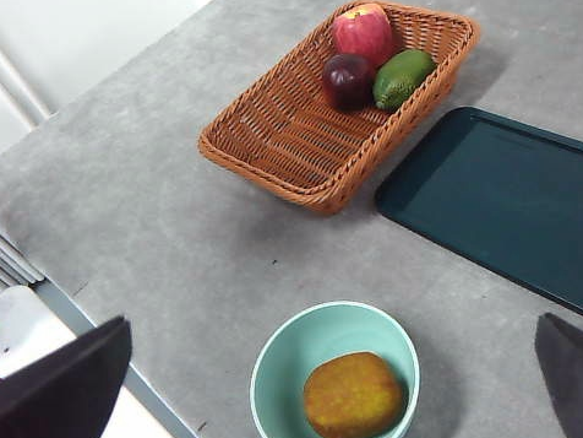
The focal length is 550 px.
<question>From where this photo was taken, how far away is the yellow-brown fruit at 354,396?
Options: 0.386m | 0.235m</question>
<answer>0.386m</answer>
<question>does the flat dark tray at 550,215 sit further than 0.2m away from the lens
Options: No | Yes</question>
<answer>Yes</answer>
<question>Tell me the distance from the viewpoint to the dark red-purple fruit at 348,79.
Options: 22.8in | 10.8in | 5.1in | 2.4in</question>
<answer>22.8in</answer>
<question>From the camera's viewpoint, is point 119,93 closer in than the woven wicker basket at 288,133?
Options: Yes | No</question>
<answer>No</answer>
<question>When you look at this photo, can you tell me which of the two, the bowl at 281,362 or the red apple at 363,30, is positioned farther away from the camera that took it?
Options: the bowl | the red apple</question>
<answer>the red apple</answer>
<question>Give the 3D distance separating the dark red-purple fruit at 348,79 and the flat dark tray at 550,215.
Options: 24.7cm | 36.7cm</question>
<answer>24.7cm</answer>
